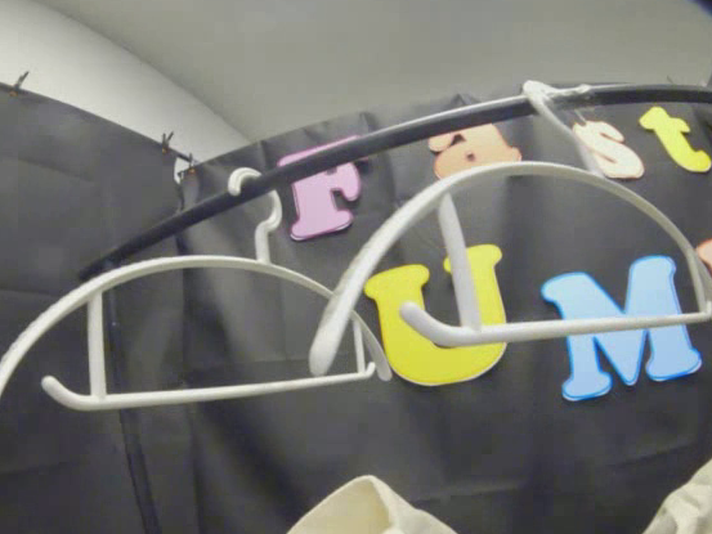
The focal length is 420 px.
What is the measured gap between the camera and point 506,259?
3.042 ft

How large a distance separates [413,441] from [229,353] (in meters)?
0.522

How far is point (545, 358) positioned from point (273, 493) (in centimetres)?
70.7

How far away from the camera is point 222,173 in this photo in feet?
4.282

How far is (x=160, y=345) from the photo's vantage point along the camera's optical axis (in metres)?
0.959

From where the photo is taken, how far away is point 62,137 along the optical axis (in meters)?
0.928

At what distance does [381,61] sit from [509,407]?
244.8cm

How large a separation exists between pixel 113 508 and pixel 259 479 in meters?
0.360

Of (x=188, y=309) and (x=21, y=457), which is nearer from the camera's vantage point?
(x=21, y=457)

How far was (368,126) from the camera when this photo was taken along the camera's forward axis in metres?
1.278

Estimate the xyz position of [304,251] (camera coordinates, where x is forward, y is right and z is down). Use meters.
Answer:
(1.101, -0.136, -0.048)

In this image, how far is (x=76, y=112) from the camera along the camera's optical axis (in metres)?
1.024

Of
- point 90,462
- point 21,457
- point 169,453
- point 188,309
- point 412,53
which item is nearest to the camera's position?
point 21,457

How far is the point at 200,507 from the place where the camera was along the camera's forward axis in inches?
32.74

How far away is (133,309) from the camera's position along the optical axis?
92.6 centimetres

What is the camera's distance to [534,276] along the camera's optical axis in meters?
0.884

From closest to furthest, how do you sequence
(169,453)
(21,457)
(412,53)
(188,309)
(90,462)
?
(21,457)
(90,462)
(169,453)
(188,309)
(412,53)

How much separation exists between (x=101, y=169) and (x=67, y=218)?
270mm

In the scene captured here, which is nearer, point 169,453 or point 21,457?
point 21,457

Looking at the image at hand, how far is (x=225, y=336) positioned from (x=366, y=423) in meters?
0.446

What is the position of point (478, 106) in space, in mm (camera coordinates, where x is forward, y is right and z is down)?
(292, 100, -145)

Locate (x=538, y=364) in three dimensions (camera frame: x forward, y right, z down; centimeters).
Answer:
(77.9, 39.0, 20.5)

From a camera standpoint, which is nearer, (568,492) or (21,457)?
(21,457)
